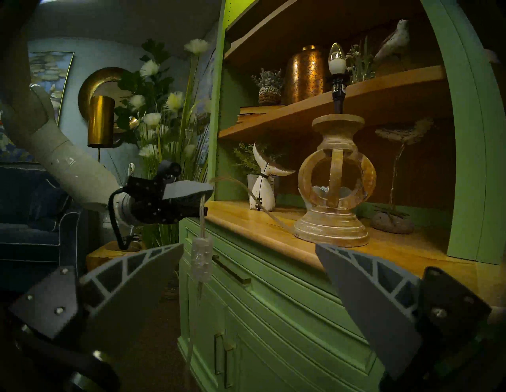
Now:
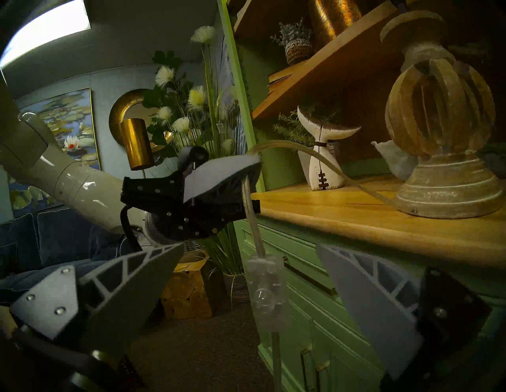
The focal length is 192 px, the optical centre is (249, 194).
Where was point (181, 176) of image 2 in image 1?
[161, 181]
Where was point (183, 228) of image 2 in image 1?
[156, 214]
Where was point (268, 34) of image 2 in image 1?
[251, 71]
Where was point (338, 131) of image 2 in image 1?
[278, 170]
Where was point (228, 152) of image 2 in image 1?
[189, 156]
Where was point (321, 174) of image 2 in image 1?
[259, 198]
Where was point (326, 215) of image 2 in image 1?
[249, 227]
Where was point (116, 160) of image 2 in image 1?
[75, 131]
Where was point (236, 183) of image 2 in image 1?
[198, 196]
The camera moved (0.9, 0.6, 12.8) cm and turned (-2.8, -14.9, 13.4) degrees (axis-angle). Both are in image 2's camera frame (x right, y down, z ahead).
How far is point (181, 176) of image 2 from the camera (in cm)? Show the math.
In image 1: (161, 181)
Lens distortion: small
Without the rotation = (161, 181) rotated by (2.8, 14.9, -13.4) degrees = (214, 187)
Parallax in x = 214 - 181 = 33 px
Pixels from centre = 214 - 249 = -35 px
Depth = (focal length * move right - pixels from centre * move ahead) / parallax = (192 * 0.9 - (-35) * 12.8) / 33 = (172.8 - (-448)) / 33 = 620.8 / 33 = 18.8 cm
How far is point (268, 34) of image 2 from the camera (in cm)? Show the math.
In image 1: (251, 71)
Lens distortion: too large to triangulate
Estimated depth: about 75.6 cm
